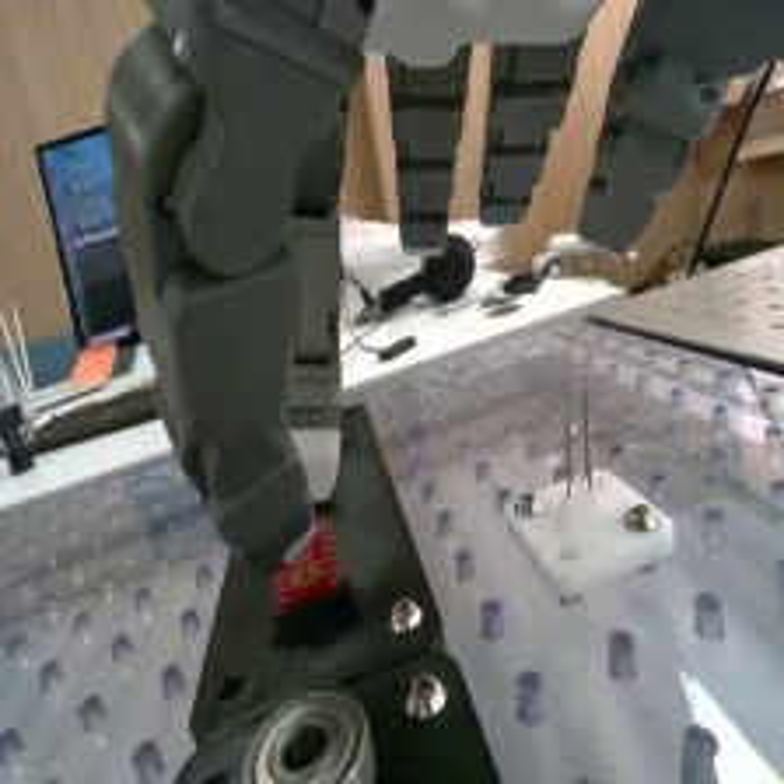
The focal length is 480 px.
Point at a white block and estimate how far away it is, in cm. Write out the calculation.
Pixel: (593, 551)
Edge pixels: (528, 554), (648, 505)
Size in the image = sqrt((648 - 528)^2 + (554 - 505)^2) = 130 px
Real size ≈ 3.8 cm
Distance from the camera = focal length * real size / size in the image = 480 * 3.8 / 130 = 14.0 cm
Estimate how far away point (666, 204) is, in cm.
289.0
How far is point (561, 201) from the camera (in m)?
2.720
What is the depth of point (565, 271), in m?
2.661
